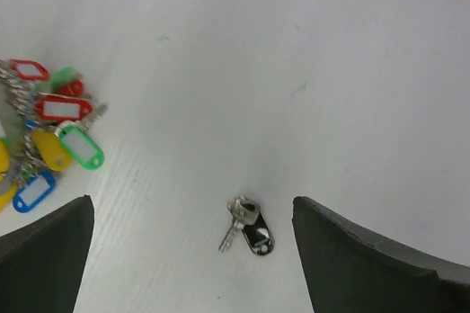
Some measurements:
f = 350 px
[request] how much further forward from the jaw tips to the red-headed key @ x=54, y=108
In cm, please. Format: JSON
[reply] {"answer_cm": 14.9}
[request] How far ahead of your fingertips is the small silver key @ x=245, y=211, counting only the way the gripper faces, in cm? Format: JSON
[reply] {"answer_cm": 8.2}
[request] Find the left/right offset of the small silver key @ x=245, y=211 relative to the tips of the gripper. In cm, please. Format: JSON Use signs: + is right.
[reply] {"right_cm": 4.6}
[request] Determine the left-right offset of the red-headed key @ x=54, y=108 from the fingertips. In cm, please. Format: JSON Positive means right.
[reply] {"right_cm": -12.2}
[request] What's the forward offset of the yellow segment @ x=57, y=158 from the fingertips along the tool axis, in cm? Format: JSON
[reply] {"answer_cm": 12.4}
